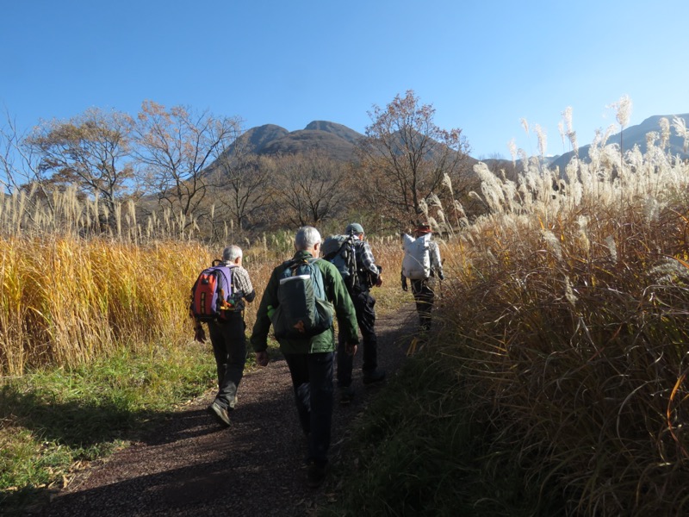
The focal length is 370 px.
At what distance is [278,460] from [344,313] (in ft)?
4.47

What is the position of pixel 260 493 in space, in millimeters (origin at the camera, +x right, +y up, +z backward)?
(-623, -1741, -2781)

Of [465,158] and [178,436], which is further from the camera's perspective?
[465,158]

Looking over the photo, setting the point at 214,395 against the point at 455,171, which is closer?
the point at 214,395

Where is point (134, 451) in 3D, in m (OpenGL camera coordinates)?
(-2.00, -1.83, -3.57)

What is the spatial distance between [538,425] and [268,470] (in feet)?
6.97

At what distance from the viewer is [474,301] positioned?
306 centimetres

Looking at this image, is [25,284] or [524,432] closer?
[524,432]

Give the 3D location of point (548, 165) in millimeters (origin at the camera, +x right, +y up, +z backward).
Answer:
(2446, 1112, -4504)

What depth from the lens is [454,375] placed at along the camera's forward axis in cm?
314

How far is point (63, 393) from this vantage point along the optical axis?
4125 mm

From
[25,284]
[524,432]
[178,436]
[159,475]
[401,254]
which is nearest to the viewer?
[524,432]

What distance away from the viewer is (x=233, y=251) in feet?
14.5

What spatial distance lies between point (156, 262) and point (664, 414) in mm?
6614

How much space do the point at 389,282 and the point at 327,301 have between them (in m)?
8.23

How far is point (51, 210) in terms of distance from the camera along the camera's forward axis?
5.89m

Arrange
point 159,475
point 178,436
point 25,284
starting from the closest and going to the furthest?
point 159,475 → point 178,436 → point 25,284

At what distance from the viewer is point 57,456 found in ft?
11.0

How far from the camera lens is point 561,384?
6.48ft

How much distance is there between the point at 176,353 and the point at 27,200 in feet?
11.2

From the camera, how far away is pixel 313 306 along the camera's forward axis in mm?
2828

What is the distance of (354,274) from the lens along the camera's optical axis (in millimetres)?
4281

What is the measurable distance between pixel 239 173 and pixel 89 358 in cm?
2959
